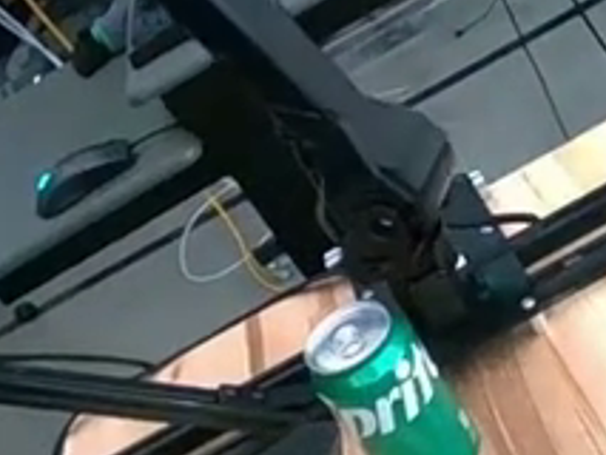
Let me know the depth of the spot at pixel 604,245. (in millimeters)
640 mm.
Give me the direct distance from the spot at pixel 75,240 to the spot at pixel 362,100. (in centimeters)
59.4 cm.
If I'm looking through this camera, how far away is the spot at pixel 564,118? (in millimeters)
2427 mm.
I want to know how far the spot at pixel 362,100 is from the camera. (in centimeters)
57.4 cm.
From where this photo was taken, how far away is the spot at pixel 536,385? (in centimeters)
58.8 cm.
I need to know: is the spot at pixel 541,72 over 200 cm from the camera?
Yep.
